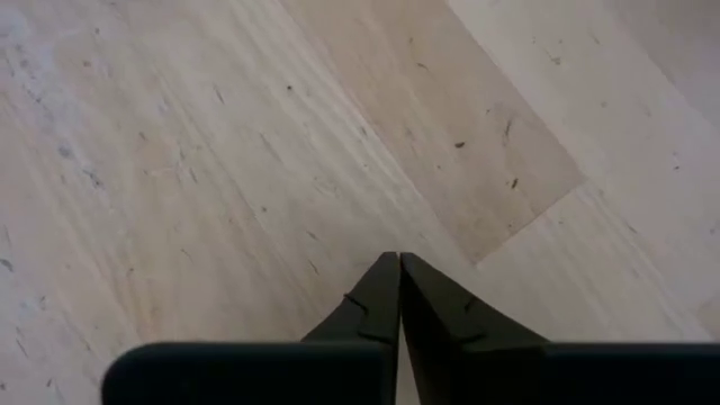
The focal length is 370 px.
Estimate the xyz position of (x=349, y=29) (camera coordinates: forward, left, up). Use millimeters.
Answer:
(100, 4, 49)

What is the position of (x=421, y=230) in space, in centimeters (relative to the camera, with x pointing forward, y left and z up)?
(9.6, -1.6, -0.7)

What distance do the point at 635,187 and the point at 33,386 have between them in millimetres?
164

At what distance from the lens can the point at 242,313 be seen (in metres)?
0.090

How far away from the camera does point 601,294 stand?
0.318 ft

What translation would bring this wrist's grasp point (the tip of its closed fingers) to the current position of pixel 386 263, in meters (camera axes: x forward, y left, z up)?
(-0.017, 0.004, 0.003)

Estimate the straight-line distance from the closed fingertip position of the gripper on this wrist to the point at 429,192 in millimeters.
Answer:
26

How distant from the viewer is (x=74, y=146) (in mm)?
92

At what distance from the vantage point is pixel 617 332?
0.316 ft

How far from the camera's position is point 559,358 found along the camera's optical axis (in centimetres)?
3.3

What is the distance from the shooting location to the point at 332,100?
0.098 m

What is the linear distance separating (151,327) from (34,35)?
0.083m

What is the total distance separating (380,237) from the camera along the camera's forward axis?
95 mm

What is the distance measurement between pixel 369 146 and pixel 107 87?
0.234ft

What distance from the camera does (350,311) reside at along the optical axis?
6.7cm

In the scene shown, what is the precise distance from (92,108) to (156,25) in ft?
0.092

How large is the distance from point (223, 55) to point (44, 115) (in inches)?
1.90

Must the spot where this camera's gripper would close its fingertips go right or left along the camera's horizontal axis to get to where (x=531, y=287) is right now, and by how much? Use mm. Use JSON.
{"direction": "right", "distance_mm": 35}

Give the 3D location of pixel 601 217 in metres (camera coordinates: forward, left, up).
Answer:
(0.099, -0.066, -0.004)

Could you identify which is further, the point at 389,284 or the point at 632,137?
the point at 632,137

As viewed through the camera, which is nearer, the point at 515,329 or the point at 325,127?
the point at 515,329

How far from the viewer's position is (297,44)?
0.325 feet

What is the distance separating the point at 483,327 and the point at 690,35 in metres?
0.116

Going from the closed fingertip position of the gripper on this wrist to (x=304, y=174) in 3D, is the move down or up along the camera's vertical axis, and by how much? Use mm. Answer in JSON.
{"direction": "up", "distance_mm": 26}
